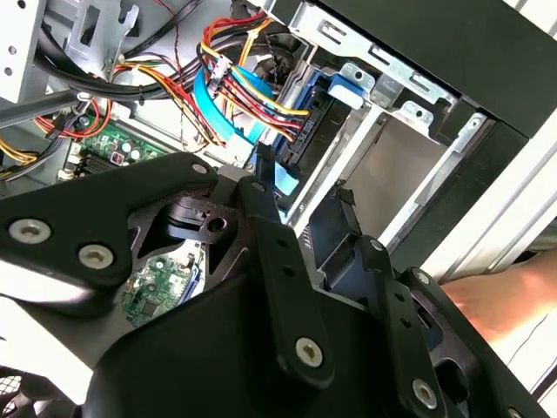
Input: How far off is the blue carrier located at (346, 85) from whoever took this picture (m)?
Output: 0.163
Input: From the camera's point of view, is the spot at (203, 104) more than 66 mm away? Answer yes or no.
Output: yes
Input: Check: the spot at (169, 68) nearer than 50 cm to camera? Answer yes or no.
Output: yes
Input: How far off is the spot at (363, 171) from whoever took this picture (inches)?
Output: 12.6
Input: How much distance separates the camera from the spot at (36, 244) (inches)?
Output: 2.4
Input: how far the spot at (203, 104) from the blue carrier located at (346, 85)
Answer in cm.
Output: 6.8
